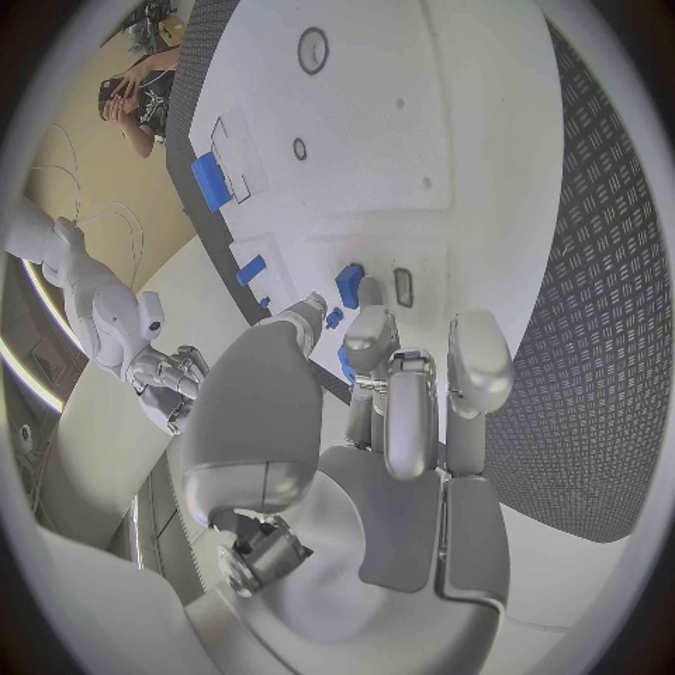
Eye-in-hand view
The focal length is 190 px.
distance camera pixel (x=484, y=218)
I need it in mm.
65 millimeters.
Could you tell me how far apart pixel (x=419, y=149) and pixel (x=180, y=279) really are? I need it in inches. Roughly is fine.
58 inches.
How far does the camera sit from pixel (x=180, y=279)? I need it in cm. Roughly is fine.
101 centimeters.
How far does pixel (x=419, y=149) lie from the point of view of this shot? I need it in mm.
63 millimeters.
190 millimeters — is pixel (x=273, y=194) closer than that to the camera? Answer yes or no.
Yes.
